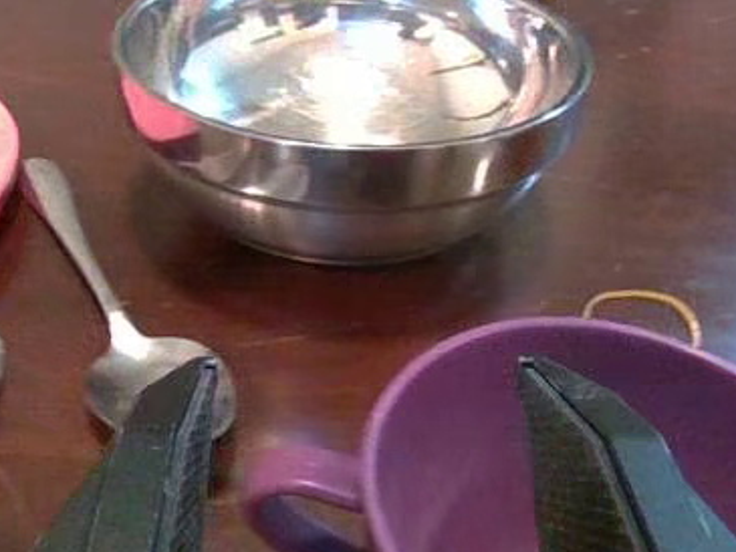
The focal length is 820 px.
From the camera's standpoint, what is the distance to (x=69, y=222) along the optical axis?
32.2cm

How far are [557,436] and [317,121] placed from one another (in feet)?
0.86

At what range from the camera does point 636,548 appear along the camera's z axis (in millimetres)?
77

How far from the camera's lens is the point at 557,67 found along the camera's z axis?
332 mm

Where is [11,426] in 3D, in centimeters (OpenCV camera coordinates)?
(-11.1, 4.7, 24.3)

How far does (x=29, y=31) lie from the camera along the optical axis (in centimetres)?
47.7

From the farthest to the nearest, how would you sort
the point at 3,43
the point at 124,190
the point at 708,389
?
the point at 3,43, the point at 124,190, the point at 708,389

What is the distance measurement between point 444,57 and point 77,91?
19.4 cm

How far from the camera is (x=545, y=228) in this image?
352 millimetres

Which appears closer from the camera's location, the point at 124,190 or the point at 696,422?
the point at 696,422

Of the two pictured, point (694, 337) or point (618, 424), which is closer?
point (618, 424)

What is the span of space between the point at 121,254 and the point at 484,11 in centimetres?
19.0

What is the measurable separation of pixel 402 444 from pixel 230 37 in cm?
22.4

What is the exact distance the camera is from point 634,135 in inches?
16.82

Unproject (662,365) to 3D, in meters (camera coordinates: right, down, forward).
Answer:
(0.071, 0.022, 0.207)

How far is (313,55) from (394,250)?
116 mm

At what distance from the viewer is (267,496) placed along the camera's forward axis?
0.19m

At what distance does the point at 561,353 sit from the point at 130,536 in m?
0.15

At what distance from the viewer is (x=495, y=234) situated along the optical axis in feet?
1.13

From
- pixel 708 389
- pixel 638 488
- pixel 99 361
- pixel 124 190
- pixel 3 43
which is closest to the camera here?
pixel 638 488

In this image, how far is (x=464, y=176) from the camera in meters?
0.27

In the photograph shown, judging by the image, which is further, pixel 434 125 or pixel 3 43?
pixel 3 43

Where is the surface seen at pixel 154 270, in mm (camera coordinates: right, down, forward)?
(-82, -2, 306)
